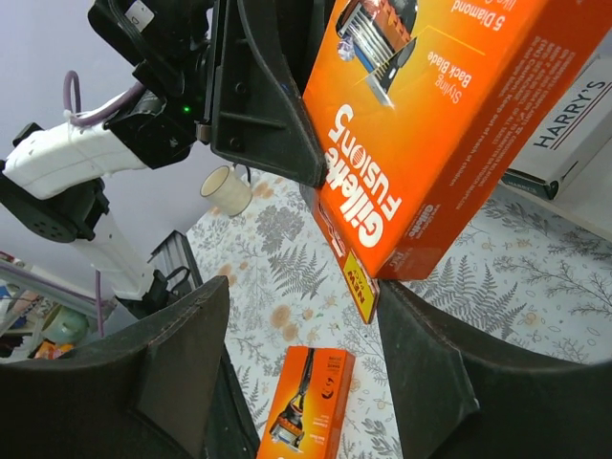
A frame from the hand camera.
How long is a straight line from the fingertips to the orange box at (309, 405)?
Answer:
379 millimeters
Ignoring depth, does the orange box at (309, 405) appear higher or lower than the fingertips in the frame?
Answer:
lower
